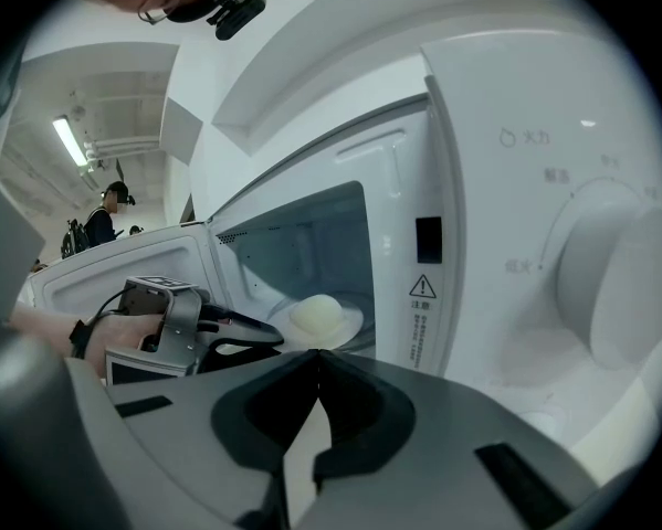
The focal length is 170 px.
Compute the norm of the vector from the spot at (x=334, y=228) to the spot at (x=367, y=300). Answer in inches. Roughly is fine. Tell me briefly. Straight line: 8 inches.
Give me the depth of the spot at (x=292, y=127). Answer in inches. Roughly is fine. Tell me briefly. It's 17 inches away.
Estimate the real-world distance between the spot at (x=269, y=190) and the spot at (x=292, y=127). Answer in inches. Roughly is fine. Tell me briefly. ~19 inches
